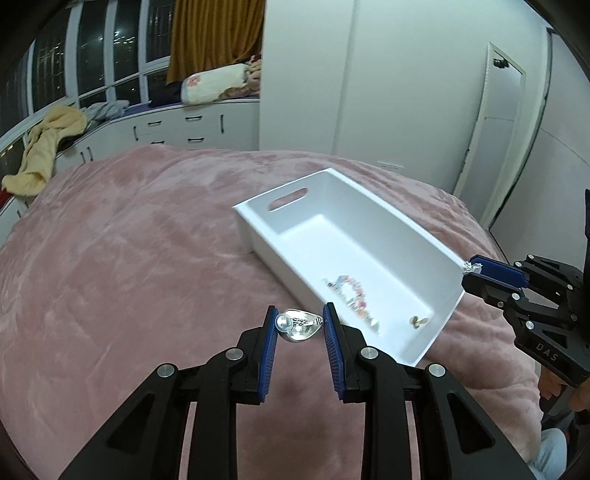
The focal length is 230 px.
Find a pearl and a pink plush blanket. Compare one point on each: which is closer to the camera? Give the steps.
Pearl: at (299, 325), depth ≈ 11.5 cm
Pink plush blanket: at (111, 259), depth ≈ 29.7 cm
Compare the depths: 11.5 < 29.7
Closer: pearl
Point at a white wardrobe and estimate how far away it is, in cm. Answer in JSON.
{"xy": [369, 92], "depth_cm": 88.1}
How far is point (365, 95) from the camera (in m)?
0.896
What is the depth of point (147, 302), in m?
0.271
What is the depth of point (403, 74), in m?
0.766
